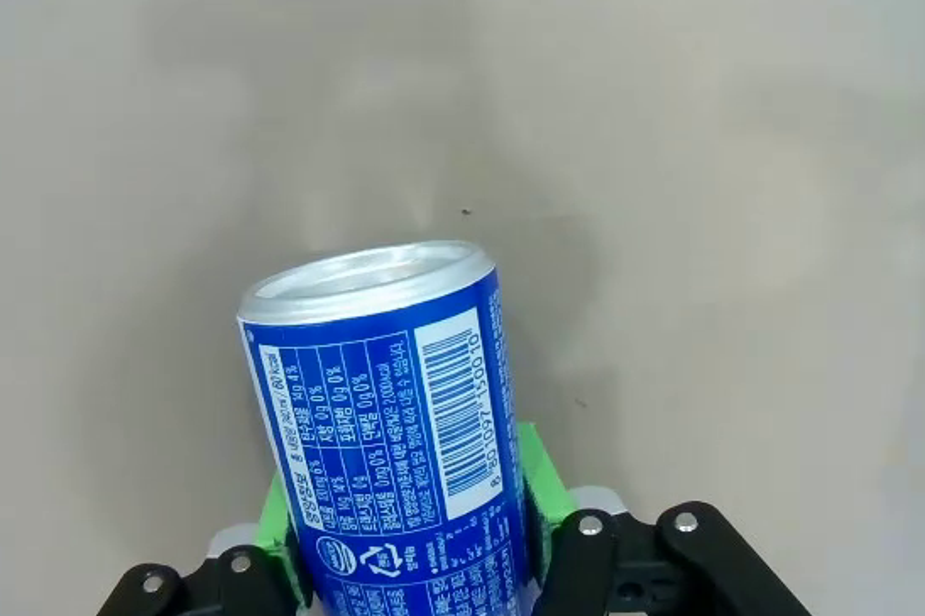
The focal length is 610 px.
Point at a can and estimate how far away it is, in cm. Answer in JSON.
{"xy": [377, 347], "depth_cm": 9.8}
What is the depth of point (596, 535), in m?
0.098
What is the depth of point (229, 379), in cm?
14.8
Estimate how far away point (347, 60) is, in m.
0.140
